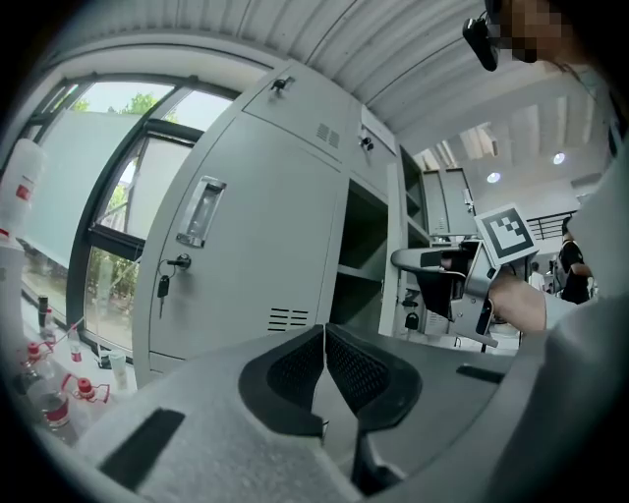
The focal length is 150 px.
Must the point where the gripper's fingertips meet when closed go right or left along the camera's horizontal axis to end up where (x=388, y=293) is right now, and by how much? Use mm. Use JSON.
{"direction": "right", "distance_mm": 100}

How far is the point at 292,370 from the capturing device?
68 millimetres

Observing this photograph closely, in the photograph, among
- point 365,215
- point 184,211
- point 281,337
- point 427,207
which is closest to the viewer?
point 281,337

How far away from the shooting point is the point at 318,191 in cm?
29.2

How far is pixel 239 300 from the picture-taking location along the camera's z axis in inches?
7.67

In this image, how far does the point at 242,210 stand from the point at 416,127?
1930 millimetres

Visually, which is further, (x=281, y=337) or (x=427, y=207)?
(x=427, y=207)

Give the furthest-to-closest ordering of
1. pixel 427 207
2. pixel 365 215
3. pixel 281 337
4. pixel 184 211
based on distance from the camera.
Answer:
pixel 427 207
pixel 365 215
pixel 184 211
pixel 281 337

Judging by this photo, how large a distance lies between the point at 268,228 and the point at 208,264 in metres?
0.105

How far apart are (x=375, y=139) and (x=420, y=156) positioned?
2.599 metres

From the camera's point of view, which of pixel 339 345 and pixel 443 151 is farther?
pixel 443 151

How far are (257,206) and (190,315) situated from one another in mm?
189

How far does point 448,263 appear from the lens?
14.8 cm

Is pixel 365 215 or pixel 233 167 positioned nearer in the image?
pixel 233 167

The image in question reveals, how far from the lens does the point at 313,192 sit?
28.4 cm

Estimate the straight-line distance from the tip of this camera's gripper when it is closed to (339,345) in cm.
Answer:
2.4

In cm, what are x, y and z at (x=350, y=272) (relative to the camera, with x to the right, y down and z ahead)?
(7.9, 5.4, 37.5)

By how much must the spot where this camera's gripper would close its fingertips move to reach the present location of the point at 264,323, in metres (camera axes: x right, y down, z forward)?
(-0.092, 0.058, 0.099)

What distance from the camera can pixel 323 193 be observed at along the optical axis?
0.977 ft

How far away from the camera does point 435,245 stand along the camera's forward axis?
597 millimetres

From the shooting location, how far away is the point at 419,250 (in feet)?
0.592

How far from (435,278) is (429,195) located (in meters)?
0.719

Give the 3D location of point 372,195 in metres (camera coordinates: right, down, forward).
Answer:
(0.152, -0.161, 0.395)

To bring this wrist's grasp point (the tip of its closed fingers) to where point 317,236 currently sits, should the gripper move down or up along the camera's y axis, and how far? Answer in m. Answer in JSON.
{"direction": "up", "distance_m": 0.082}

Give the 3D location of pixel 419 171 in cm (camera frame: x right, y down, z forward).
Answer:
(58.4, -47.2, 71.6)

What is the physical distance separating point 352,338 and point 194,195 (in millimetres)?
261

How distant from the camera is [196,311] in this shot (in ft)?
0.526
